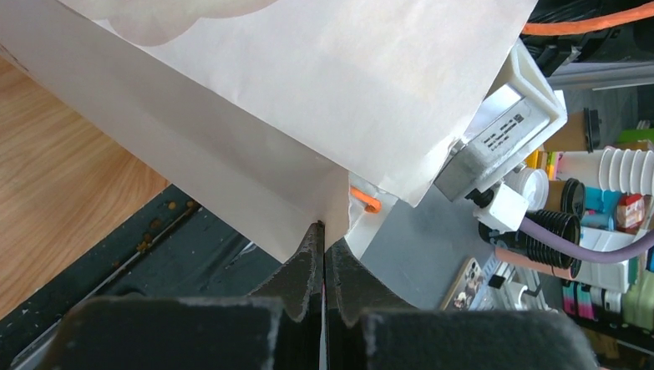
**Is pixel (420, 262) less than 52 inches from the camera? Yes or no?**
yes

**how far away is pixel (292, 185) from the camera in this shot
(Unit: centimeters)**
12.7 centimeters

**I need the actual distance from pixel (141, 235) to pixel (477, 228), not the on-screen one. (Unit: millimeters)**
555 millimeters

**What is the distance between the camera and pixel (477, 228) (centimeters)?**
65.7 centimeters

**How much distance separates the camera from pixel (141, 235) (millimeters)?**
323 millimeters

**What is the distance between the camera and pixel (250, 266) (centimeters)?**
37.3 centimeters

